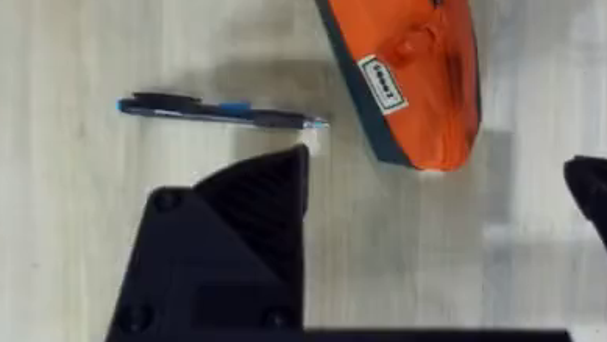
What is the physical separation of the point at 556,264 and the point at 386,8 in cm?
21.9

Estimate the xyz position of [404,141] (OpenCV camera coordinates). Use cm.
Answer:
(6.3, -1.9, 35.3)

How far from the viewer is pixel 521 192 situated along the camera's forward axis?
39.3 centimetres

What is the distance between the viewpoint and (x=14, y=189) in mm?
406

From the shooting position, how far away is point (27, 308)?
41.4 cm

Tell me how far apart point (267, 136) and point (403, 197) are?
104mm

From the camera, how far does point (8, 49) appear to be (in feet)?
1.298

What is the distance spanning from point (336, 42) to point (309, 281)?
0.166m

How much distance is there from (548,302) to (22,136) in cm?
38.5

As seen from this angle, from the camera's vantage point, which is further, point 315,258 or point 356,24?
point 315,258

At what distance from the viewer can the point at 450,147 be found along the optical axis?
1.079ft

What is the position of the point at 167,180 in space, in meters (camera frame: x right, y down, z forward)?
(-0.095, 0.006, 0.401)

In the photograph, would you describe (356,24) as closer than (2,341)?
Yes

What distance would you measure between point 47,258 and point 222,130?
0.154 meters

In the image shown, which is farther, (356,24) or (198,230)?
(356,24)

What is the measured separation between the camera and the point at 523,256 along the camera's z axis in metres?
0.397

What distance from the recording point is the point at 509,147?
1.281 feet

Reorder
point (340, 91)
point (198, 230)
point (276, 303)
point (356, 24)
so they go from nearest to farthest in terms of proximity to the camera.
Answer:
point (276, 303)
point (198, 230)
point (356, 24)
point (340, 91)

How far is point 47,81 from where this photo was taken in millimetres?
397

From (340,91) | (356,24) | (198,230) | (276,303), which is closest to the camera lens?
(276,303)

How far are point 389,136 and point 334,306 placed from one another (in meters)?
0.128

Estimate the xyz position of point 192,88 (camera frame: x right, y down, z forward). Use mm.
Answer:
(-77, -58, 394)

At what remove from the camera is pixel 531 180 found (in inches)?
15.43
